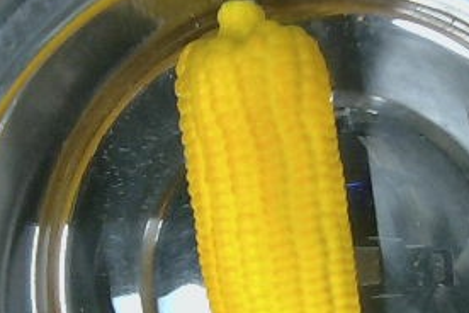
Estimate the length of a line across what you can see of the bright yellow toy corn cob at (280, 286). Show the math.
Physical size ≈ 4.5 cm
Edge pixels: (209, 296), (355, 276)
Size in pixels = √((355 - 209)² + (296 - 276)²) = 147 px
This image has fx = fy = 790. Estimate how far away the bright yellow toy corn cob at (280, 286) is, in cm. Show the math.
Distance from the camera = focal length · physical size / size in pixels = 790 · 4.5 / 147 = 24.2 cm
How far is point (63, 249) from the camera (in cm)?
26.4
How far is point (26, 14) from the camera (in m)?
0.202
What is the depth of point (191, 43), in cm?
24.5
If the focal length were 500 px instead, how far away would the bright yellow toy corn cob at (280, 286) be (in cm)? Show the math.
Distance from the camera = focal length · physical size / size in pixels = 500 · 4.5 / 147 = 15.3 cm
